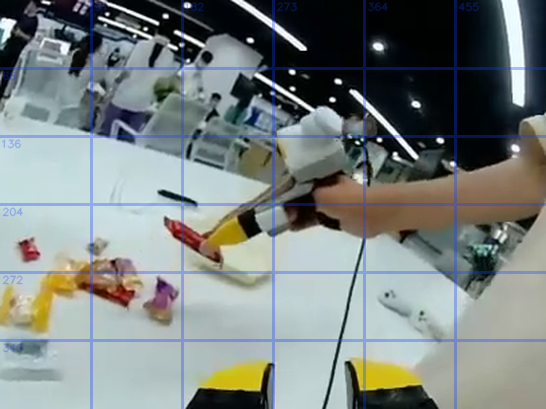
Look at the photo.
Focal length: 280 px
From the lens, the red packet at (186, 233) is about 33 cm away.
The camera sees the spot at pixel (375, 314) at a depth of 64 cm.
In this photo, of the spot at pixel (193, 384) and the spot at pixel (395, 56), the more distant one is the spot at pixel (395, 56).
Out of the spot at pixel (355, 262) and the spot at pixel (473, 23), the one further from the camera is the spot at pixel (473, 23).
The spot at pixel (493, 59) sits 215 cm from the camera.
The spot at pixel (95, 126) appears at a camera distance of 234 cm.
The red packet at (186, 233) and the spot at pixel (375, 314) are 53 cm apart.
